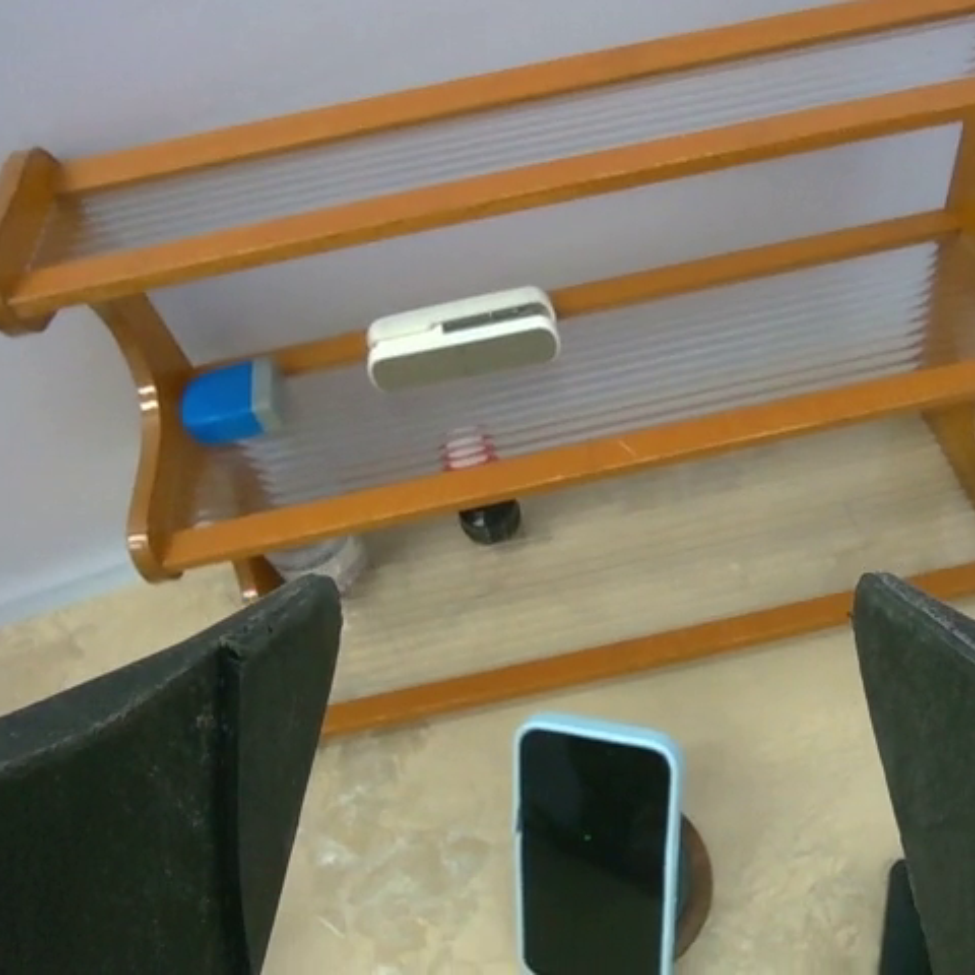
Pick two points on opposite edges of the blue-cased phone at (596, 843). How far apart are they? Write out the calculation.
True size ≈ 8.0 cm
Edges: (516, 843), (687, 843)
Size in the image = 687 - 516 = 171 px
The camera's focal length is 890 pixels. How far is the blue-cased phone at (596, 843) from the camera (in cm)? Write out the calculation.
Depth = focal length · true size / size in the image = 890 · 8.0 / 171 = 41.6 cm
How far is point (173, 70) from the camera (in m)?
0.408
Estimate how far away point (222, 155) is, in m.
0.413
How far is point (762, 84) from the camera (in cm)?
42.3
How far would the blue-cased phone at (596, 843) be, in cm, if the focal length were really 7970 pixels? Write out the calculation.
Depth = focal length · true size / size in the image = 7970 · 8.0 / 171 = 372.9 cm
